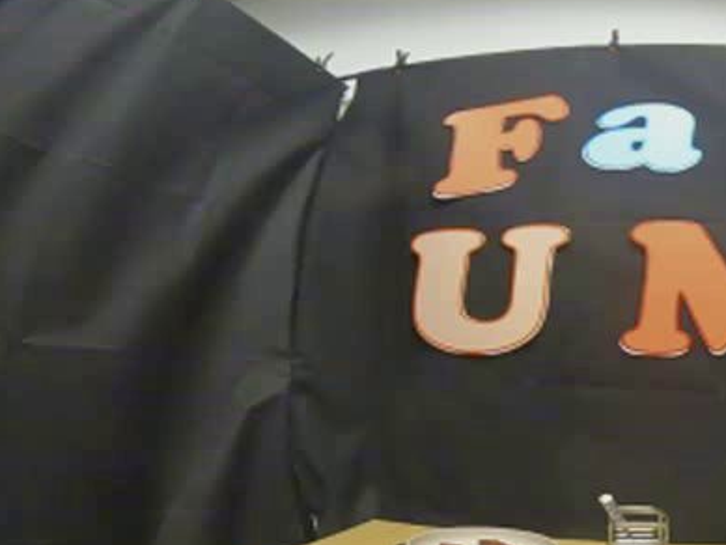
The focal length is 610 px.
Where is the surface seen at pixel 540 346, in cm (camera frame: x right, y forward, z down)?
(25.9, 86.1, 12.4)

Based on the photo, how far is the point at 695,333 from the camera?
0.75 meters

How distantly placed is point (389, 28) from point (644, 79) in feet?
2.83

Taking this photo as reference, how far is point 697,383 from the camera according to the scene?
72.8 centimetres

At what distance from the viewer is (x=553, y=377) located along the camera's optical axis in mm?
840

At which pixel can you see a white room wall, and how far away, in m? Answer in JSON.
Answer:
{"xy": [669, 2], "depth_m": 1.247}

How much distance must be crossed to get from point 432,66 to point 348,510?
90.7 centimetres

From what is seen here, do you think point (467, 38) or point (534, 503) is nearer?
point (534, 503)

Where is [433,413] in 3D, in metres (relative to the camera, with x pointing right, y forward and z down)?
(0.107, 0.931, 0.249)

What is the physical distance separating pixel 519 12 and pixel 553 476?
124.7 cm

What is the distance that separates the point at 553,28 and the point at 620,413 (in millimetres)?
1071

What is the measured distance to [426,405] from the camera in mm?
941

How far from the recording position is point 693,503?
690mm

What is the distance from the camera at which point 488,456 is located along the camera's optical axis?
0.87 metres

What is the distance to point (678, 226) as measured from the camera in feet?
2.61

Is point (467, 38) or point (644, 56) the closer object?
point (644, 56)

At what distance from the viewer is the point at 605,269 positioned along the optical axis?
0.84 m

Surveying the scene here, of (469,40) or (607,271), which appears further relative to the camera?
(469,40)
